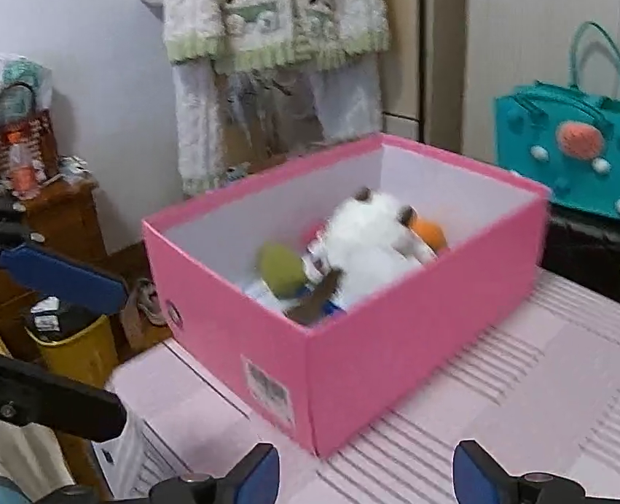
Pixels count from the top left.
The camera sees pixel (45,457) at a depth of 88 centimeters.
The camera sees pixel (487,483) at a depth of 10 centimeters.
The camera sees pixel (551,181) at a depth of 95 centimeters.
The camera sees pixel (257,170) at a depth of 149 centimeters.
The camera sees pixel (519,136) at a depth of 96 centimeters.
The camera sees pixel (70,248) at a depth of 134 centimeters.
